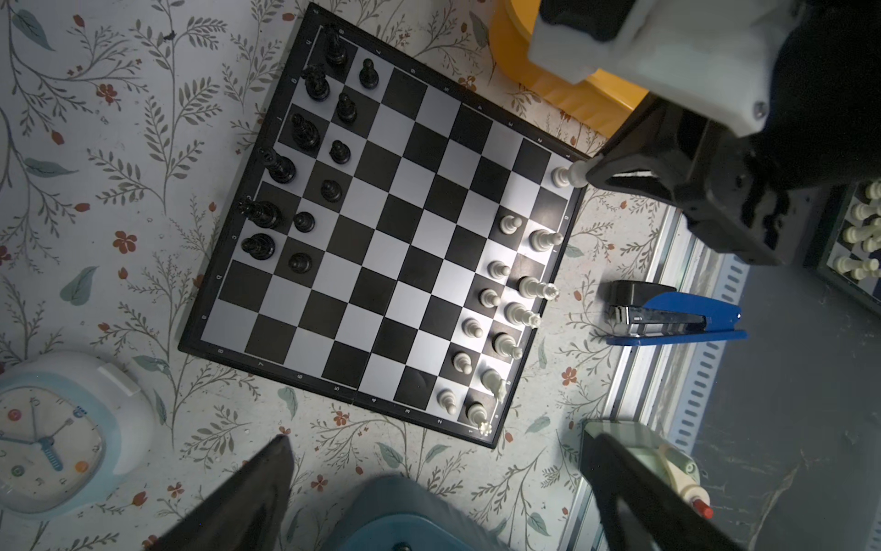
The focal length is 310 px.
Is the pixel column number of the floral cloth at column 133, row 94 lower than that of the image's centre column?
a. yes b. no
a
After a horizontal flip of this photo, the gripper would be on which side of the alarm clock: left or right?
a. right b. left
b
